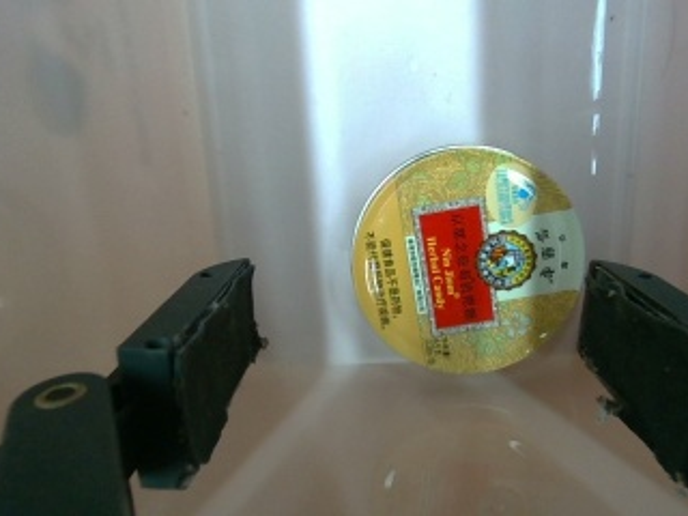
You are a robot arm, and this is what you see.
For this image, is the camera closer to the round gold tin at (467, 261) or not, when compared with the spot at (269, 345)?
yep
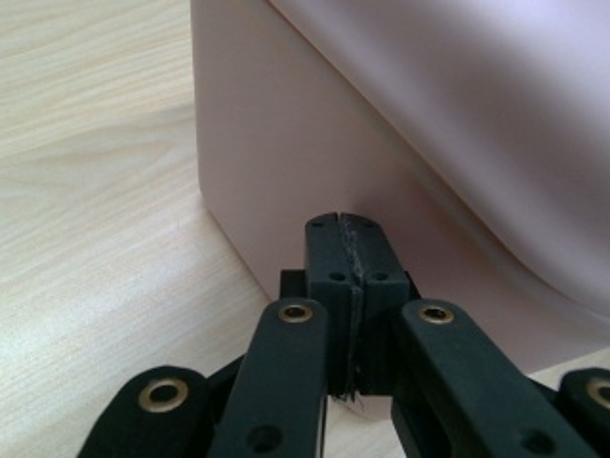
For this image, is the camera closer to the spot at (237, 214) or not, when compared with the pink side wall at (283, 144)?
nope
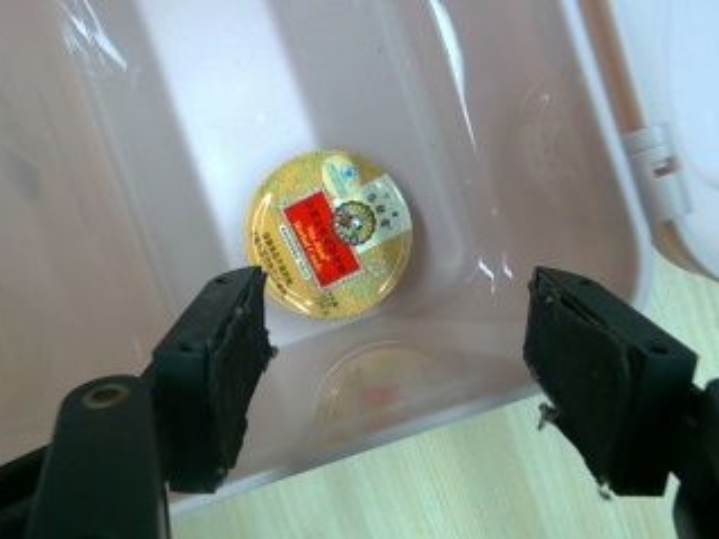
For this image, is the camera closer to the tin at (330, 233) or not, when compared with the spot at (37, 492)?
nope
